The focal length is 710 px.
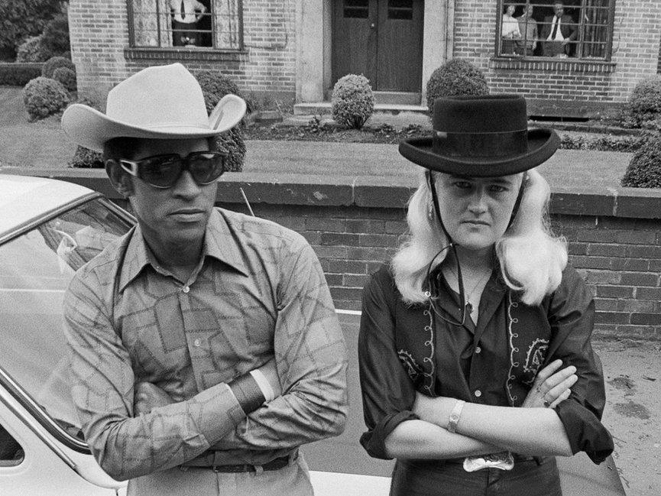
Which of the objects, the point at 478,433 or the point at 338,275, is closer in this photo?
the point at 478,433

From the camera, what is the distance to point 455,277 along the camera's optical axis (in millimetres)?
2059

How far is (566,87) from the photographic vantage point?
1395 cm

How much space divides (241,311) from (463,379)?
627mm

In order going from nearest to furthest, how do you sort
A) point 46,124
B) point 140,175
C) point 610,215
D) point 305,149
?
1. point 140,175
2. point 610,215
3. point 305,149
4. point 46,124

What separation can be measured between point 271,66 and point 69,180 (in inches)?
372

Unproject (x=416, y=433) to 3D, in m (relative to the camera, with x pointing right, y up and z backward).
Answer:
(0.23, -0.50, -1.91)

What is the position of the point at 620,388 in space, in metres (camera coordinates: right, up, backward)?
(1.92, -0.93, -4.75)

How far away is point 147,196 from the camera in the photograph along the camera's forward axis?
1.81 m

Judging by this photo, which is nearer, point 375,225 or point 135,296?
point 135,296

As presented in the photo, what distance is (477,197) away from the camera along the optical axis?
76.4 inches

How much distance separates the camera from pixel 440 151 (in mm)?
1989

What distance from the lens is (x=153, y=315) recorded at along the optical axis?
1879mm

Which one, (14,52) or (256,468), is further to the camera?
(14,52)

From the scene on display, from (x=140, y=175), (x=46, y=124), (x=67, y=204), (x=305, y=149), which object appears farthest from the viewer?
(x=46, y=124)

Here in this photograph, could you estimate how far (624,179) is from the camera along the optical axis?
5.67m

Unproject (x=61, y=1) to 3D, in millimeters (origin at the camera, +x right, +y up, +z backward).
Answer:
(-10690, 9779, -28385)

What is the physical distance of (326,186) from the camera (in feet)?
16.9

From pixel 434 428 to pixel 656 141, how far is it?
4478 millimetres

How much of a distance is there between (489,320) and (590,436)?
15.5 inches

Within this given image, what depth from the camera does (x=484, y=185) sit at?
194 cm

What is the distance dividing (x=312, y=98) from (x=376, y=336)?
505 inches

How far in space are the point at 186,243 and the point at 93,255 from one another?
134 cm
